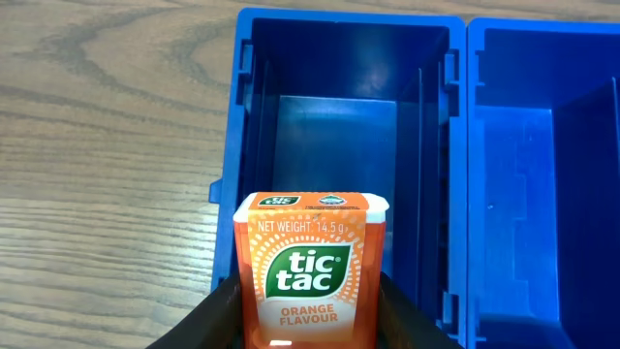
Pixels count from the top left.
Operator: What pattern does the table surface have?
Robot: It has a wood grain pattern.
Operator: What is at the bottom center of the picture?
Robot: A tic tac box
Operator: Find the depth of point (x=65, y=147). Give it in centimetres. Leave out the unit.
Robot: 22.3
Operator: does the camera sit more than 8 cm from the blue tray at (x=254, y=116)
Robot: Yep
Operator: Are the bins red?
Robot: No, they are blue.
